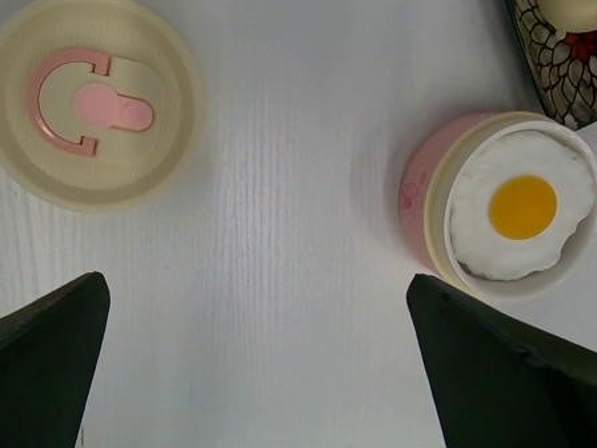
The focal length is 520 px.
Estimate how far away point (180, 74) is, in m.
0.280
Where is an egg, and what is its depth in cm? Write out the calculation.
Pixel: (523, 207)
Edge pixels: (471, 273), (558, 142)
Size in the image = sqrt((558 - 471)**2 + (273 - 142)**2) = 157 px
Physical size ~ 9.1 cm
Distance = focal length * physical size / size in the image = 520 * 9.1 / 157 = 30.1 cm
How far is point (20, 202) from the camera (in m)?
0.290
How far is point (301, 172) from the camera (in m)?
0.323
